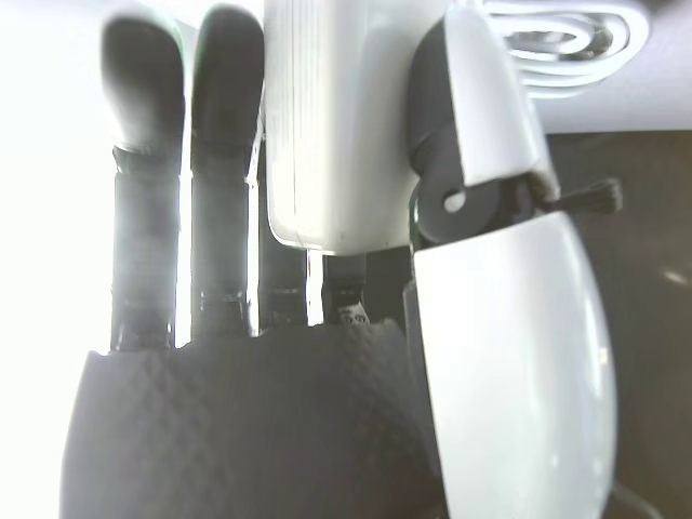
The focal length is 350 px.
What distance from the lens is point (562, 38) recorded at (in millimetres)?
198

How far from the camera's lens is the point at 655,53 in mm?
259

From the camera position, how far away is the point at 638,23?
181 mm

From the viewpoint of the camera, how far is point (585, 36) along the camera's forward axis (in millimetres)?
192

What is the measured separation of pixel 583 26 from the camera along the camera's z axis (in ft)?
0.61

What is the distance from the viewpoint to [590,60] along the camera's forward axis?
21.3 cm

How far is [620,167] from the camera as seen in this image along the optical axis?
1.849 feet
